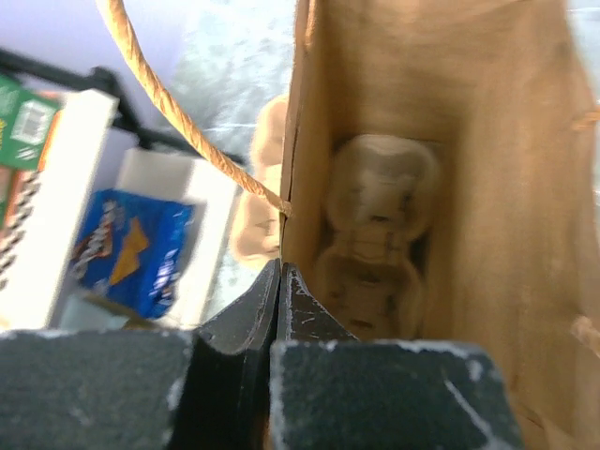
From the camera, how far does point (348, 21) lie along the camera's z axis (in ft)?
0.745

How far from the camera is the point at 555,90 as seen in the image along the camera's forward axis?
0.579ft

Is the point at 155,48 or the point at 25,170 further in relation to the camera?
the point at 155,48

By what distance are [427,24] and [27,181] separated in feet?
1.292

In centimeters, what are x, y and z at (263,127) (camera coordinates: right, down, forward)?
(-4.3, -12.3, 45.4)

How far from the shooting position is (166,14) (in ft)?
2.070

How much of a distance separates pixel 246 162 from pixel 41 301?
0.304m

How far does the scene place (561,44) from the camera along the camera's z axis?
0.175 metres

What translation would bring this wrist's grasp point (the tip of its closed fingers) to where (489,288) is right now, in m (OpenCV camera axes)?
(0.118, 0.018, 0.065)

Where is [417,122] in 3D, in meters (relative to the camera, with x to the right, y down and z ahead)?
(0.103, -0.091, 0.315)

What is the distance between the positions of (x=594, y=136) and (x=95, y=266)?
615 mm

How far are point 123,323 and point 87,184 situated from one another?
0.832ft

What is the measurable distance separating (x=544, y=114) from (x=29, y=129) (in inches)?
16.07

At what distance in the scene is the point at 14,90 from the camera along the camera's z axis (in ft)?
1.056

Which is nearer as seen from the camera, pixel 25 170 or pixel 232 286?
pixel 25 170

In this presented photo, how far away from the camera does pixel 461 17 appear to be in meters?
0.206

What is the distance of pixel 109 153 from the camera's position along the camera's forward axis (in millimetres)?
627

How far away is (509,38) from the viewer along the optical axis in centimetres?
20.7

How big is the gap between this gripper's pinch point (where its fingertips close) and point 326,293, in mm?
215

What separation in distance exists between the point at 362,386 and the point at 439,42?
0.826 feet

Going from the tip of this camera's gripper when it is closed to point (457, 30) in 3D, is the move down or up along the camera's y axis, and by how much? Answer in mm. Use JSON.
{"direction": "up", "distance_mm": 136}

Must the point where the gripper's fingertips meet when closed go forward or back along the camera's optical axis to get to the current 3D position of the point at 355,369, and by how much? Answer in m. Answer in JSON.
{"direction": "back", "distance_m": 0.117}

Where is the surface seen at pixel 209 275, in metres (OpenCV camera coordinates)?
(-0.124, 0.067, 0.512)

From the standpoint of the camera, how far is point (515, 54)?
20.6 cm

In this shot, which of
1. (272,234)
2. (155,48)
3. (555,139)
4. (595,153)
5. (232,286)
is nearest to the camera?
(595,153)

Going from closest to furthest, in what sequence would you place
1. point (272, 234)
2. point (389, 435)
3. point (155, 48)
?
point (389, 435) < point (272, 234) < point (155, 48)
